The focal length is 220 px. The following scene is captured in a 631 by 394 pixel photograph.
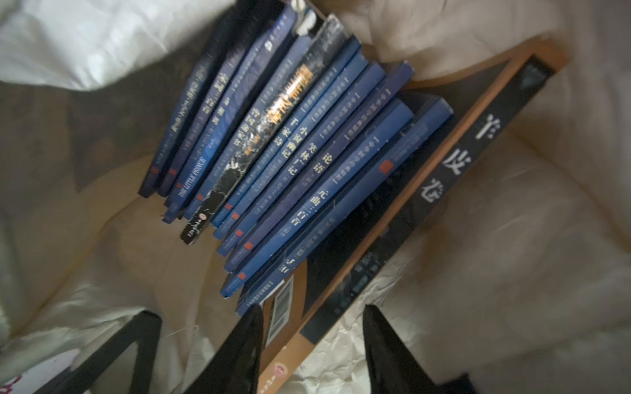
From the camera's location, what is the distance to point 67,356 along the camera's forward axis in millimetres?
131

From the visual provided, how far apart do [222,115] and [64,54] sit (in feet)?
0.27

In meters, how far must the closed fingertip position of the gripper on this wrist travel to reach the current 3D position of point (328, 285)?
0.02

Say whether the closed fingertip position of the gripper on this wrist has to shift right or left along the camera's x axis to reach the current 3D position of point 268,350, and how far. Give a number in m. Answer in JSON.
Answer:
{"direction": "left", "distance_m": 0.025}

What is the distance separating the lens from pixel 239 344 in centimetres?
7.2

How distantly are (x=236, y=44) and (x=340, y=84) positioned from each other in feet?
0.24

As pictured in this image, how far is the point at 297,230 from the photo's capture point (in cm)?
14.6

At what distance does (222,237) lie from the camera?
0.657ft

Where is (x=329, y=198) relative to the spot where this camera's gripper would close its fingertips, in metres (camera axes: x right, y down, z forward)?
(0.009, -0.048, 0.038)

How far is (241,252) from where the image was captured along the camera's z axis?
0.564 ft

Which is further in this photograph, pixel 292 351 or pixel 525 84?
pixel 292 351

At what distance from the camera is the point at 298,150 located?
5.91 inches

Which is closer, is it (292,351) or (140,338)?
(292,351)

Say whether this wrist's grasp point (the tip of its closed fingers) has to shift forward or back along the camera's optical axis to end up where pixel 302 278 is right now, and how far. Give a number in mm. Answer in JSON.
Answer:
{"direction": "forward", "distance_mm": 42}

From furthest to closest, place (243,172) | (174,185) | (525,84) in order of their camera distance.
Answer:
(174,185) → (243,172) → (525,84)

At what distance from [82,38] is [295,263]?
0.13m

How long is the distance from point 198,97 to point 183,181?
0.219 ft

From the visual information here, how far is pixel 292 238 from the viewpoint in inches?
5.88

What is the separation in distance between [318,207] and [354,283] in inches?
1.95

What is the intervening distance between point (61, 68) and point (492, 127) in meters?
0.16

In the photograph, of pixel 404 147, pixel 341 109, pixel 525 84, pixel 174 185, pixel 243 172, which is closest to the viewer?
pixel 525 84

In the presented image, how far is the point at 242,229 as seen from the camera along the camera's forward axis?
181 mm

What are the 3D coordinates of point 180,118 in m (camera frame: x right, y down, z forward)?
(-0.097, -0.051, 0.162)

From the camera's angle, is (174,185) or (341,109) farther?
(174,185)

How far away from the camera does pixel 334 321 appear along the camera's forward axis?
4.10 inches

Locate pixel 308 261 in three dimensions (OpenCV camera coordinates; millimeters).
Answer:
(-3, 41, 143)

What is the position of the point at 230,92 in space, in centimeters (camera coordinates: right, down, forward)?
(-5.6, -6.4, 14.9)
